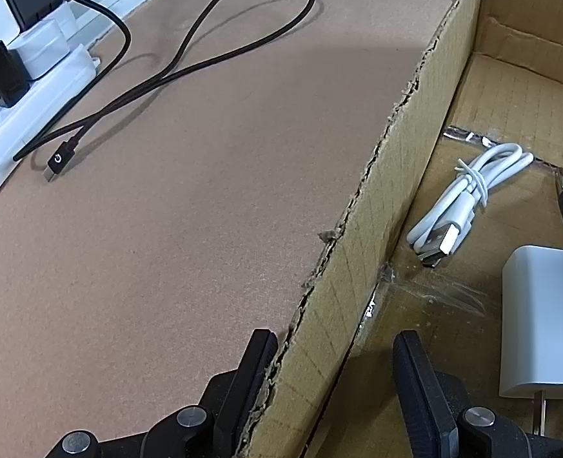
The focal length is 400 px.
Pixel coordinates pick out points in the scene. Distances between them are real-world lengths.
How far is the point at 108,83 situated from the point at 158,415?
0.720 ft

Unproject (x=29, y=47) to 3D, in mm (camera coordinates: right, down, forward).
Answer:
(-173, -119, 206)

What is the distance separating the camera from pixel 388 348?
5.01 inches

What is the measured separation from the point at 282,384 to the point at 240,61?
210 mm

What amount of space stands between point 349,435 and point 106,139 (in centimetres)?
19.9

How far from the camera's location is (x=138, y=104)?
226 mm

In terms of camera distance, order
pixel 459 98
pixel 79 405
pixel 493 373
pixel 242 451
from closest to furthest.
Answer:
pixel 242 451
pixel 493 373
pixel 79 405
pixel 459 98

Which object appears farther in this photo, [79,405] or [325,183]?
[325,183]

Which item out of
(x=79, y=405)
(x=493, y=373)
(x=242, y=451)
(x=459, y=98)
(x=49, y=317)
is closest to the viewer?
(x=242, y=451)

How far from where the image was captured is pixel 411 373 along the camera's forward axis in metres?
0.089

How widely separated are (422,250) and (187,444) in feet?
0.314

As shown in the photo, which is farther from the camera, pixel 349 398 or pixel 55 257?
pixel 55 257

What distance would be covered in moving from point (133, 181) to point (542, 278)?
0.604 ft

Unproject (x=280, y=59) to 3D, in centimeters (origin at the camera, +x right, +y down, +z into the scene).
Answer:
(-0.3, -10.3, 22.7)

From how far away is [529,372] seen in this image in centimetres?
9.0

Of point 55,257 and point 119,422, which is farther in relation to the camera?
point 55,257

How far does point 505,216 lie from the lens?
0.147 metres

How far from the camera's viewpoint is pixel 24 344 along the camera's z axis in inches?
6.04

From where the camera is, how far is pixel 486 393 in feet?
0.369

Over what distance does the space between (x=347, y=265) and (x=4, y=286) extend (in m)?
0.183

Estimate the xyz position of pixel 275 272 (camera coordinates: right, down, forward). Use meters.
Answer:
(-0.003, 0.017, 0.154)

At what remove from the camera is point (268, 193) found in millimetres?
175

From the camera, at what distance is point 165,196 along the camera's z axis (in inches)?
7.22
